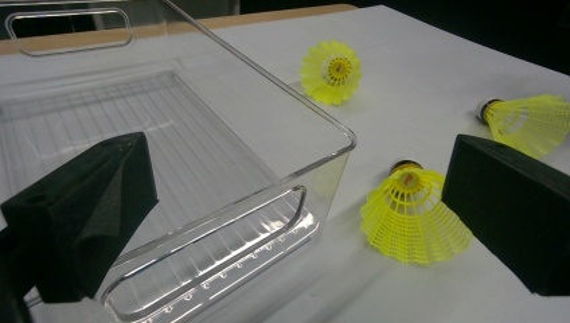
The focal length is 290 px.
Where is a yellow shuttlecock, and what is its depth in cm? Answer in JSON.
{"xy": [331, 74], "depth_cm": 31.1}
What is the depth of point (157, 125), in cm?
25.5
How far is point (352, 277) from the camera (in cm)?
17.3
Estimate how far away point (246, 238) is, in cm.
18.3
